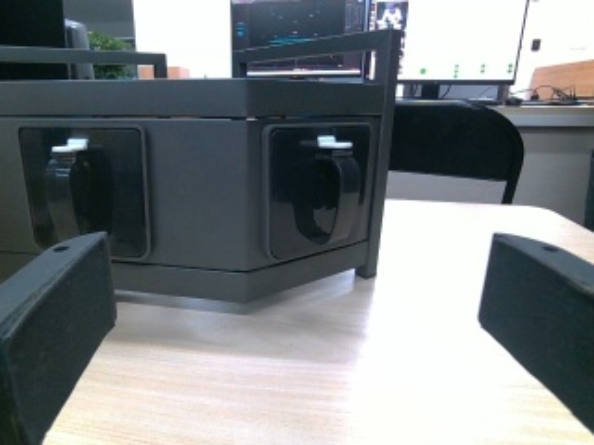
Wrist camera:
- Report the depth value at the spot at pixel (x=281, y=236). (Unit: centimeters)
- 19 cm.
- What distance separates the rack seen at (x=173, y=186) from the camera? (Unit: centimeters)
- 18 cm.
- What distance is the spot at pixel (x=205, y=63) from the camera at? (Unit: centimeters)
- 375 cm.
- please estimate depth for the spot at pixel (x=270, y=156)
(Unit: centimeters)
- 18 cm.
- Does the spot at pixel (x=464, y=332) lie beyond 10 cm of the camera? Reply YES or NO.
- YES.
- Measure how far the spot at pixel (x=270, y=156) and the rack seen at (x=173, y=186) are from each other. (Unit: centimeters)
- 5 cm.
